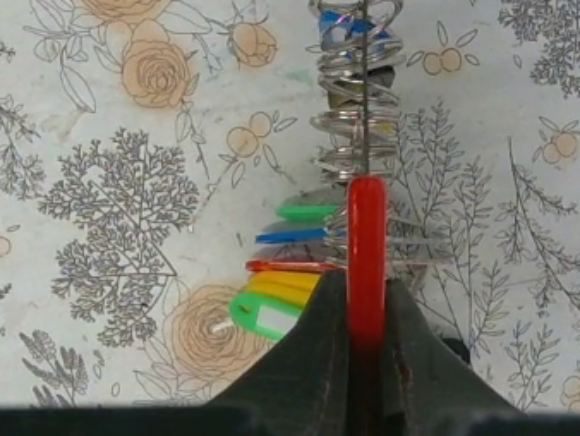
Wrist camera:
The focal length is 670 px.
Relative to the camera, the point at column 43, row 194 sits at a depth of 27.4 centimeters.
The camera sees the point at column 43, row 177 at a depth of 27.3 centimeters.
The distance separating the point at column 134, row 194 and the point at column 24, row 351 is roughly 7.5 centimeters.
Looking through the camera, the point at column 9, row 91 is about 27.1 centimeters away.
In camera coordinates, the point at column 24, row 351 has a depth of 27.8 centimeters.
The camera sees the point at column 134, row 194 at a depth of 27.4 centimeters.
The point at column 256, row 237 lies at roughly 27.3 centimeters from the camera.
